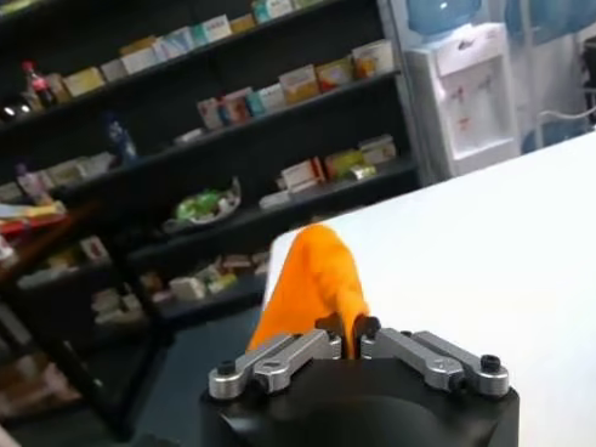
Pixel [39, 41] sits 1.7 m from the camera.
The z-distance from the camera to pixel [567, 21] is 1.3 m.
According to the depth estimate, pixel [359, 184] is 1.6 m from the camera.
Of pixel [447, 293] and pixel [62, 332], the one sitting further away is pixel [62, 332].
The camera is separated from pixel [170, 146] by 1.8 m.
